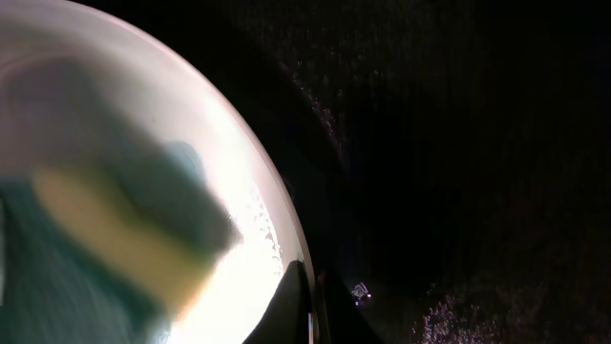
depth of point (279, 80) - 9.7 cm.
larger camera distance point (285, 182) or point (51, 213) - Point (51, 213).
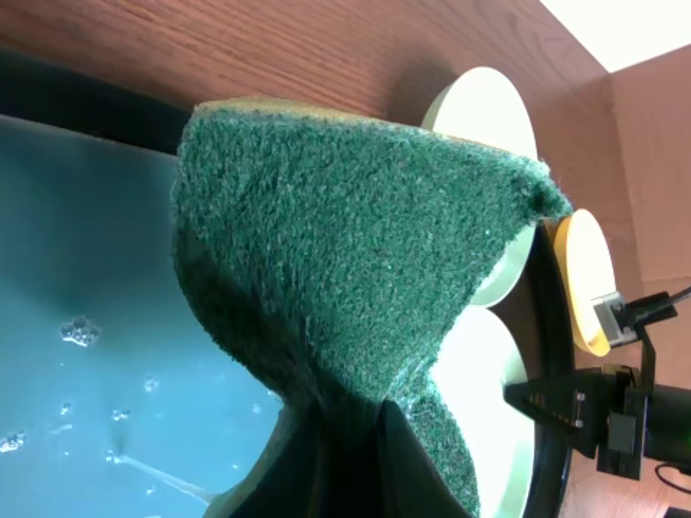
depth of point (642, 42) - 78.3 cm.
larger camera distance point (684, 360) or point (124, 32) - Point (684, 360).
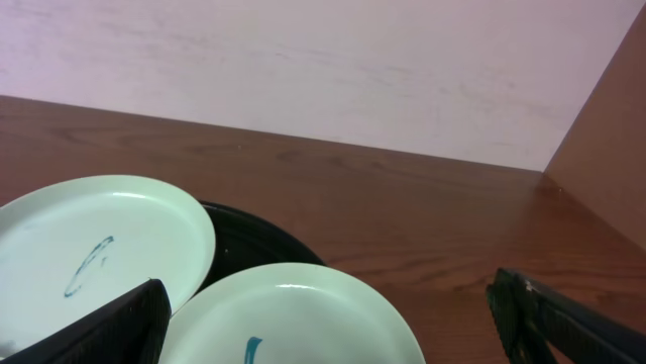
depth of point (28, 284) - 24.7 cm.
larger camera distance point (456, 296) or point (450, 38) - Point (450, 38).
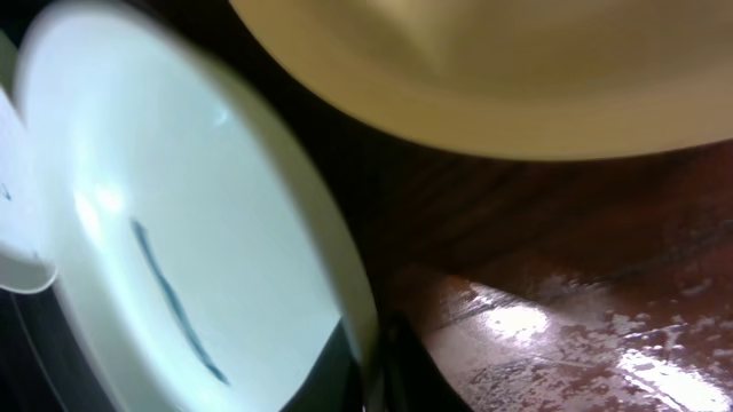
depth of point (321, 101) - 11.3 cm.
